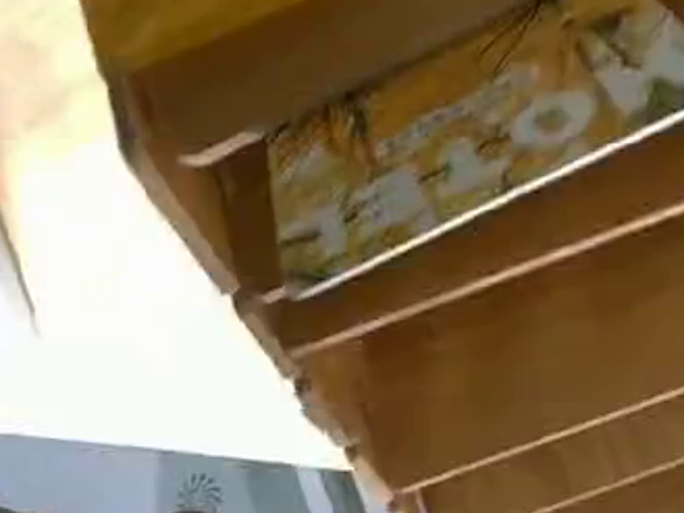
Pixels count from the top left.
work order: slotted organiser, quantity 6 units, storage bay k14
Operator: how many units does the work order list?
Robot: 6 units
Operator: Depth of the spot at x=283, y=478 from the viewer?
Robot: around 159 cm
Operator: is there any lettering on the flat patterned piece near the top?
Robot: yes, it has big letters printed across it.
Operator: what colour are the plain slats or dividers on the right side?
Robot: brown
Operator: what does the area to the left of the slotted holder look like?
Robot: it's a very bright, washed-out white surface.
